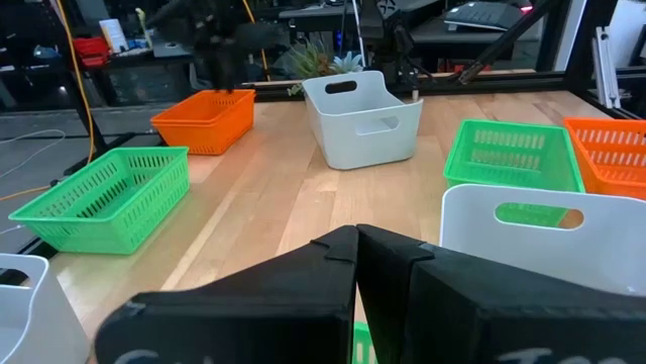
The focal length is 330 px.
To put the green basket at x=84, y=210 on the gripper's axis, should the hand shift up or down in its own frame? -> down
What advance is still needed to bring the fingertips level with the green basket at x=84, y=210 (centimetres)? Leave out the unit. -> 25.2
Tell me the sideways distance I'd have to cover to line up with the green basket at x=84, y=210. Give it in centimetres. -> left: 29.7
